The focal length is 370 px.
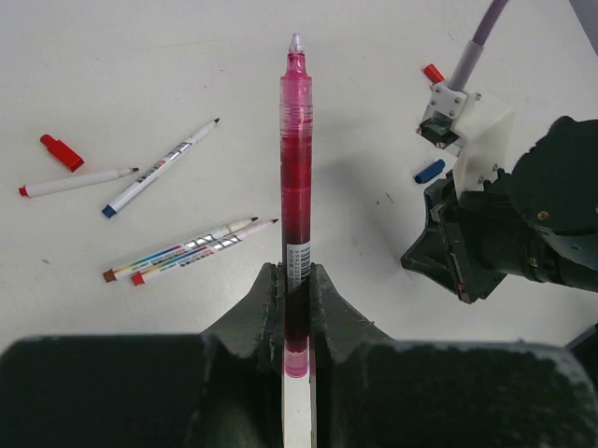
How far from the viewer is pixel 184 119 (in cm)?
34.5

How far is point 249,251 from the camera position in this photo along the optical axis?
13.19 inches

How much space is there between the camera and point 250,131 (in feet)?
1.193

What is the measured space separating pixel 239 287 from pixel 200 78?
207 millimetres

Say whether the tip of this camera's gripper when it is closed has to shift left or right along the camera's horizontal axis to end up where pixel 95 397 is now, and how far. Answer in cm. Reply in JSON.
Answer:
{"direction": "left", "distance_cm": 1.7}

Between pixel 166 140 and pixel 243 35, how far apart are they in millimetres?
149

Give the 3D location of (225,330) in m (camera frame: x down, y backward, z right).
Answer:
(0.023, -0.080, -0.016)

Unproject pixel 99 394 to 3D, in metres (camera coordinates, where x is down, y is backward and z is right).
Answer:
(0.014, -0.030, -0.017)

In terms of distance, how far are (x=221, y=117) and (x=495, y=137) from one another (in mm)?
241

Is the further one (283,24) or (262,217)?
(283,24)

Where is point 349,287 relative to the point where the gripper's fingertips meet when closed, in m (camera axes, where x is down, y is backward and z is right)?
(0.041, -0.209, 0.049)

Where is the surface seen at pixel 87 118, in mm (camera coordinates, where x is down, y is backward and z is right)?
(-96, -317, -185)

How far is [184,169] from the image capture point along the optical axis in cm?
33.4

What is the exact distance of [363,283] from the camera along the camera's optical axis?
36.4 centimetres

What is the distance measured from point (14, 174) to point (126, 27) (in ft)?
0.565

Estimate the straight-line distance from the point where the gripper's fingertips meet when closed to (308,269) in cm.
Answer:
2.3

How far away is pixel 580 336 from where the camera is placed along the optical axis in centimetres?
44.1

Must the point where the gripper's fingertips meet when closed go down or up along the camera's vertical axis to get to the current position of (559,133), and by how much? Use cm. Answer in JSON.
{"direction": "up", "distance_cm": 6.3}

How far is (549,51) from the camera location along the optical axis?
0.554m

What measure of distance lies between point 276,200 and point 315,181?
1.86 inches

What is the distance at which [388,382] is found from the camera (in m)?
0.034

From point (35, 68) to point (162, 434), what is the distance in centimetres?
38.9

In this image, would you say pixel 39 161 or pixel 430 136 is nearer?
pixel 430 136

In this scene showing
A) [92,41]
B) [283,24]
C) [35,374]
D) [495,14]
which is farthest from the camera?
[283,24]

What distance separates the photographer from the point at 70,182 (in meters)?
0.296

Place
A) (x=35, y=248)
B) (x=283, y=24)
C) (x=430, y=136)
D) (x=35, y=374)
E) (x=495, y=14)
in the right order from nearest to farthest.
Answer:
1. (x=35, y=374)
2. (x=495, y=14)
3. (x=430, y=136)
4. (x=35, y=248)
5. (x=283, y=24)

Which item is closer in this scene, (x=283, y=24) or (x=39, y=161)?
(x=39, y=161)
